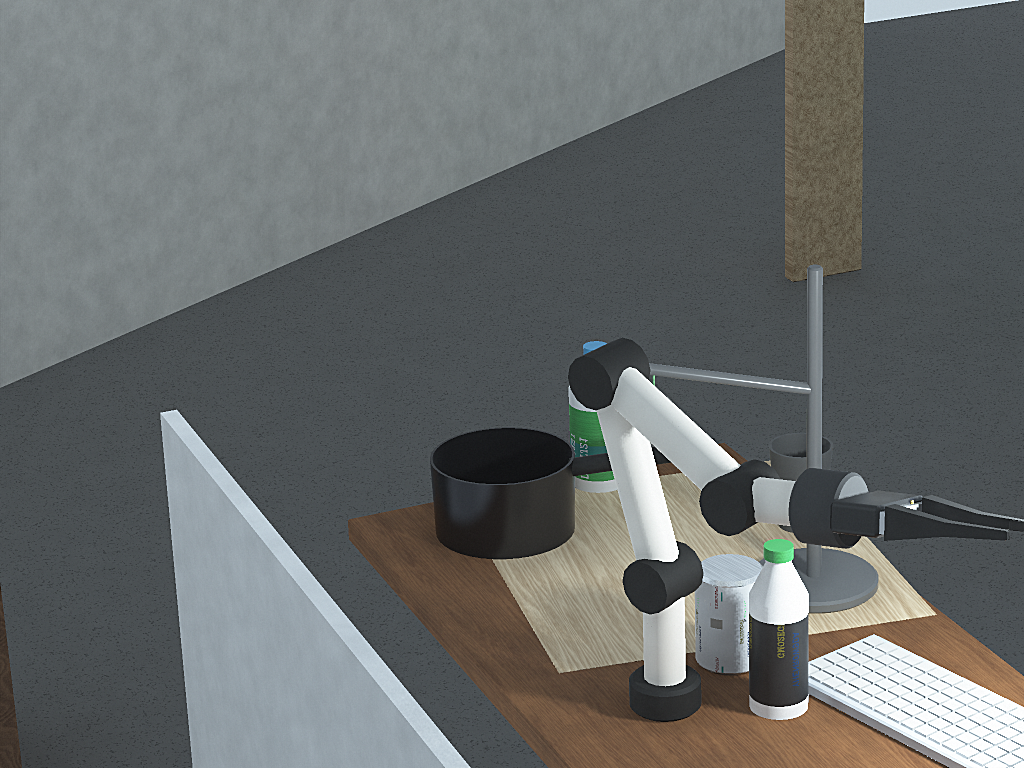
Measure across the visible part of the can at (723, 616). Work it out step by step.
Physical size ≈ 12.6 cm
Edges: (716, 673), (732, 554)
Size in the image = √((732 − 716)² + (673 − 554)²) = 120 px
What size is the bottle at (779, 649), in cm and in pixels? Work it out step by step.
Physical size ≈ 19.0 cm
Edges: (779, 539), (779, 719)
Size in the image = 719 − 539 = 180 px
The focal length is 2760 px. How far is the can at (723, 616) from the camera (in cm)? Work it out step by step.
Depth = focal length × physical size / size in the image = 2760 × 12.6 / 120 = 289.8 cm
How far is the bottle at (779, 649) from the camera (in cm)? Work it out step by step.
Depth = focal length × physical size / size in the image = 2760 × 19.0 / 180 = 291.3 cm
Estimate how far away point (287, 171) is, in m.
6.381
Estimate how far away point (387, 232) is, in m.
6.631
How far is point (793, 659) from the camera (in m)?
2.798
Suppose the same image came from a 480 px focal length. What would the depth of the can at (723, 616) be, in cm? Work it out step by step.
Depth = focal length × physical size / size in the image = 480 × 12.6 / 120 = 50.4 cm
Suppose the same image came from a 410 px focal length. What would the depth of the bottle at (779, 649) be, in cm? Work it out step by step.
Depth = focal length × physical size / size in the image = 410 × 19.0 / 180 = 43.3 cm
